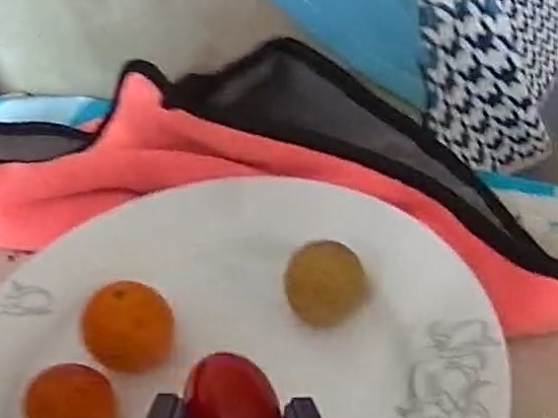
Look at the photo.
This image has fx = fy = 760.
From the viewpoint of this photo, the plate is 9 in away.
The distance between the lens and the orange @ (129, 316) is 10 in.
